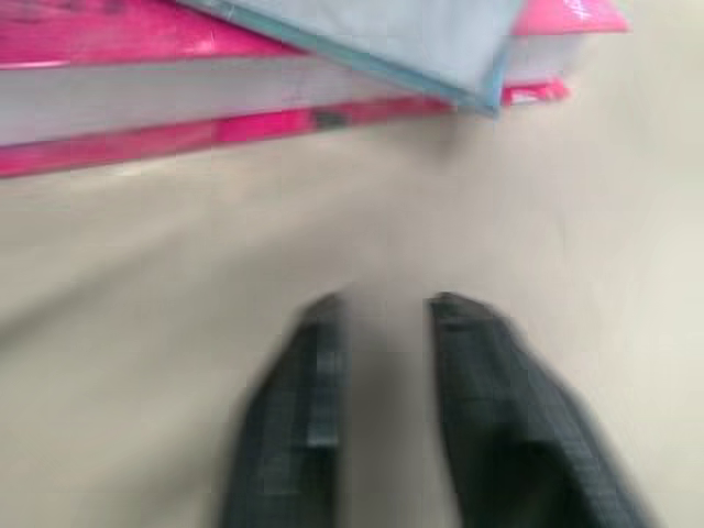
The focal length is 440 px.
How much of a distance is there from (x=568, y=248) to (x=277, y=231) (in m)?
0.088

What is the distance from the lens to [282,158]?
11.8 centimetres

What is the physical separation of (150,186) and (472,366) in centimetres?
8.3

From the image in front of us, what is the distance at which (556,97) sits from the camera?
0.166m

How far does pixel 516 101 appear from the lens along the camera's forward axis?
6.10 inches

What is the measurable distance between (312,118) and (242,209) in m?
0.035

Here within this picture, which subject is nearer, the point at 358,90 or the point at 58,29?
the point at 58,29

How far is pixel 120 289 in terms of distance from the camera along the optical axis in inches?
3.58

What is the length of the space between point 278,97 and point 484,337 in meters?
0.081

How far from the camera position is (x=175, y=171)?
107 millimetres

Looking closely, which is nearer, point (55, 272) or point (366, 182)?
point (55, 272)

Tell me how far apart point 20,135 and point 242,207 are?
0.048m

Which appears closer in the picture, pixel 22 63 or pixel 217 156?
pixel 22 63

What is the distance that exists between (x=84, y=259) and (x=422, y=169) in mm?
92

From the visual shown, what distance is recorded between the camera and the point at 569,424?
0.203 feet

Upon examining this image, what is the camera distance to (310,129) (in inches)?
4.80

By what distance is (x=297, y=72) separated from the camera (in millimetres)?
108

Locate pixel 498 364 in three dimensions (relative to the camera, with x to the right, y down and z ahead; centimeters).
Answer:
(2.4, 1.6, 6.7)

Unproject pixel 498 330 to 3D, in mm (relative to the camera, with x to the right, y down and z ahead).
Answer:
(26, 11, 72)

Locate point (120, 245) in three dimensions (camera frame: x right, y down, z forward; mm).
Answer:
(-50, -4, 95)

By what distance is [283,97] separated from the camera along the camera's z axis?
0.114 m
